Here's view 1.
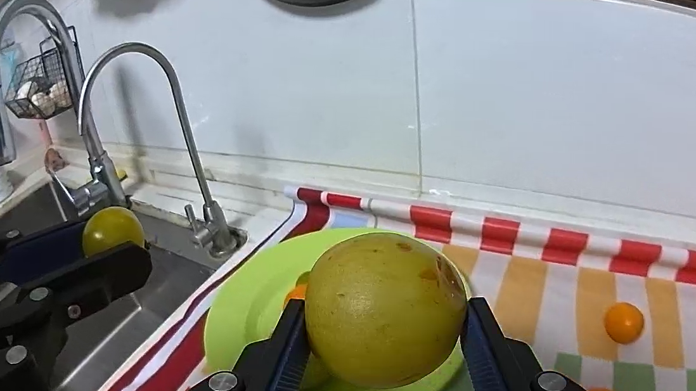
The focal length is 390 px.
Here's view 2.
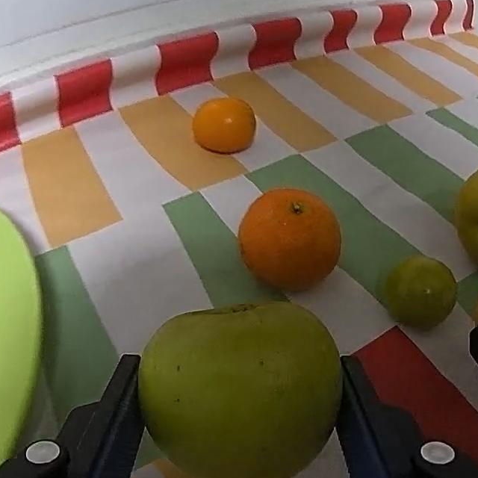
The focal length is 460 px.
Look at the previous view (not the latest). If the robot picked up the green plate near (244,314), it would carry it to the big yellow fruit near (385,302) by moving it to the right in the frame.
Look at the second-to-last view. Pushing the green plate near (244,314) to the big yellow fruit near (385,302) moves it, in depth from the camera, closer
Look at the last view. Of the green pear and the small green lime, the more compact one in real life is the small green lime.
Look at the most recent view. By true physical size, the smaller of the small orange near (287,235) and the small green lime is the small green lime.
